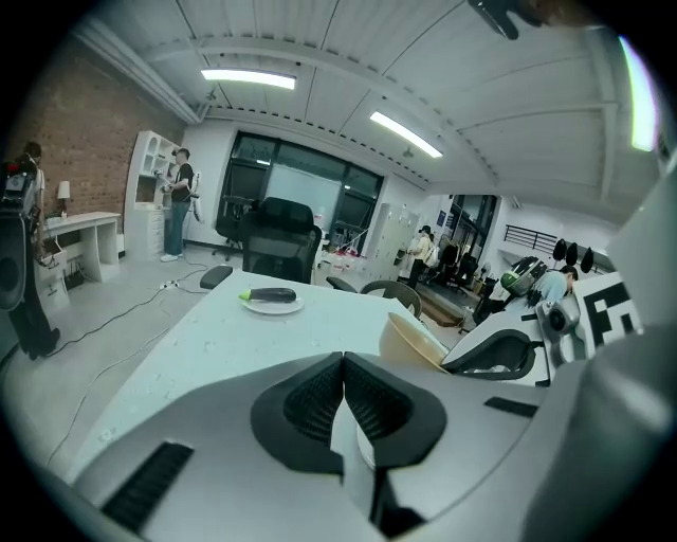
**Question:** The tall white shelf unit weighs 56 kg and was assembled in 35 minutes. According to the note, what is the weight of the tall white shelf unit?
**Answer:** The tall white shelf unit weighs 56 kg.

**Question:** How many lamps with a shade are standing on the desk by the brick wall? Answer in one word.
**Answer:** One

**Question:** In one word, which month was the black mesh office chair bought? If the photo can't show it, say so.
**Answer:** Unknown

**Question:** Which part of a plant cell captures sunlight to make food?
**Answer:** The chloroplast

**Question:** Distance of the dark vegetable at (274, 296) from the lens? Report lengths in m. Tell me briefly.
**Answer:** It's about 0.42 m away.

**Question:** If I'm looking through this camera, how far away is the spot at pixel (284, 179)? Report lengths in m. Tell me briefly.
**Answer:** Looks like 3.08 m.

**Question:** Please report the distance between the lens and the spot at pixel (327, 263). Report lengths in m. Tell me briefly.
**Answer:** Somewhere near 3.43 m.

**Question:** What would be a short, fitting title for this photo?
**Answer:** Robot gripper at a white table

